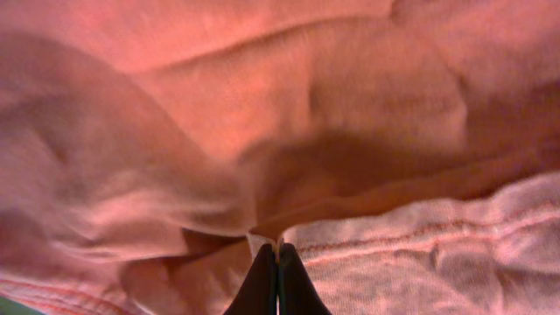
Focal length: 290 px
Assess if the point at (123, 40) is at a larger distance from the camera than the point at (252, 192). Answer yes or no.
No
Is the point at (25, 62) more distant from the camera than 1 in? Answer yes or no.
Yes
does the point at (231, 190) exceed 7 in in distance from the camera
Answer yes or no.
No
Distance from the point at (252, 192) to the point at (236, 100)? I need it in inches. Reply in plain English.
Just about 1.4 in.
